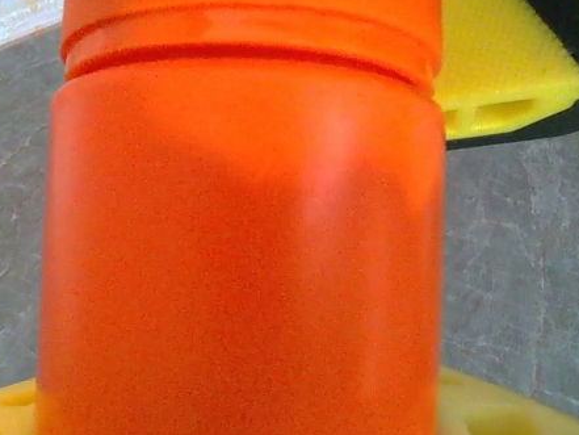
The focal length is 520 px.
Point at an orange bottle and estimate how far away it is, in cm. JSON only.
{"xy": [240, 293], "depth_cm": 5.2}
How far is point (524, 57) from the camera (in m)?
0.08
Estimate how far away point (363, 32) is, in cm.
5.6
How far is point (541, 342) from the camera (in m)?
0.31
